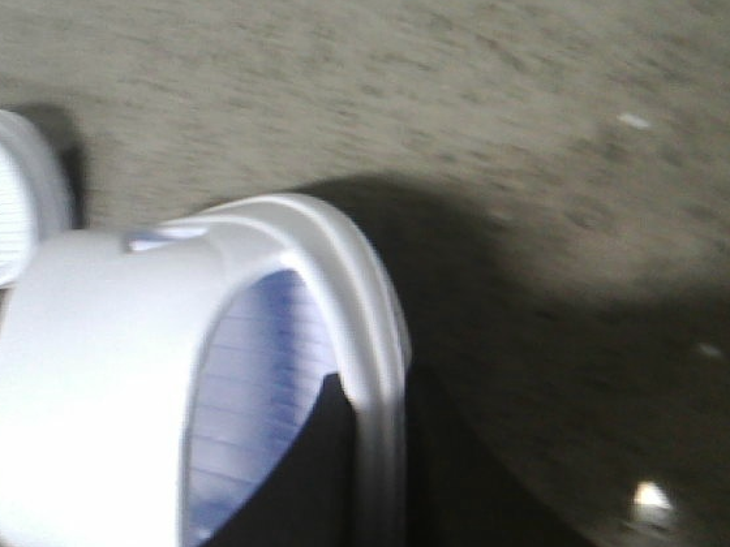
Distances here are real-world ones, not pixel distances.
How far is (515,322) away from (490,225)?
24 mm

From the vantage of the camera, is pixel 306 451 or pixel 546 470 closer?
pixel 306 451

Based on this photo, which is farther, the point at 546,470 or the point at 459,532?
the point at 546,470

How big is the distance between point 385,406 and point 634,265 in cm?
6.7

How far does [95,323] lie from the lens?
0.13 meters

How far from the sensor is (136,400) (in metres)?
0.12

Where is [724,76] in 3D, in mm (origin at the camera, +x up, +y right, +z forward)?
(38, 70, 122)

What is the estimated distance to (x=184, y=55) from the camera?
0.24m

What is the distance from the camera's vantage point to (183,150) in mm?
243

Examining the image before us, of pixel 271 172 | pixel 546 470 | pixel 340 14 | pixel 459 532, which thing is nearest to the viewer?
pixel 459 532

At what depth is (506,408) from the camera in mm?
152

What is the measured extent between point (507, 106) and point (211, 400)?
3.89 inches

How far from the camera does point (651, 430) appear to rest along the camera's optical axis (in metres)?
0.13

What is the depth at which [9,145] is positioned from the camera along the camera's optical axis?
25.2cm

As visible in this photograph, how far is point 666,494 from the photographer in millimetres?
128

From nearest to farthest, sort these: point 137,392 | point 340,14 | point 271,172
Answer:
point 137,392, point 340,14, point 271,172

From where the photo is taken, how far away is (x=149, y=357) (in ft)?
0.41

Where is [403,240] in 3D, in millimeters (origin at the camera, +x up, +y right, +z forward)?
(9, 11, 173)

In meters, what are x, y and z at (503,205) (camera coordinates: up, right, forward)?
(0.017, 0.034, 0.153)

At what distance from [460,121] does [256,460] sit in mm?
96

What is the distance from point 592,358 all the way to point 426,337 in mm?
44

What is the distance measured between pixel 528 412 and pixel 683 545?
0.04 m
